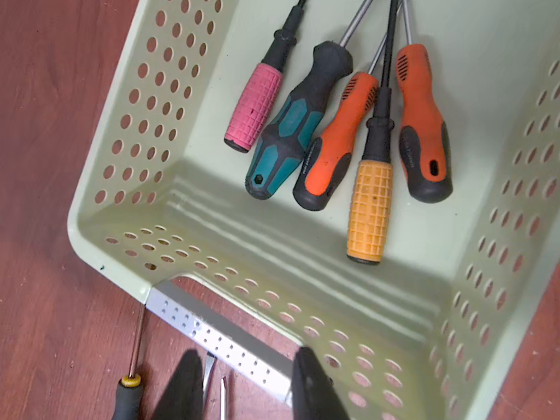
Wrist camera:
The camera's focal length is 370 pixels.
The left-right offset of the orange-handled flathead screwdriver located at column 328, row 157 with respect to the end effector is 4 cm right.
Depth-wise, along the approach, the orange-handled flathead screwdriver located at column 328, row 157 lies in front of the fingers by 13 cm.
